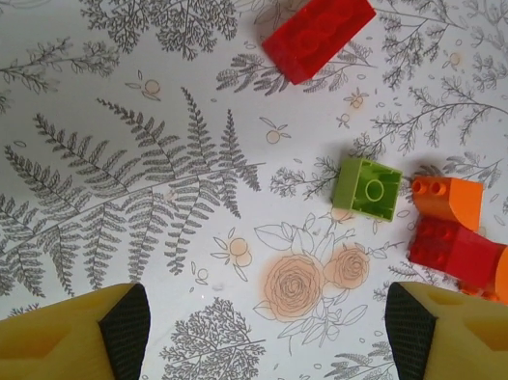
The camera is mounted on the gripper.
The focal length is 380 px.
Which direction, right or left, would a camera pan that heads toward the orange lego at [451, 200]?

right

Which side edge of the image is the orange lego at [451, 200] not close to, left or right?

left

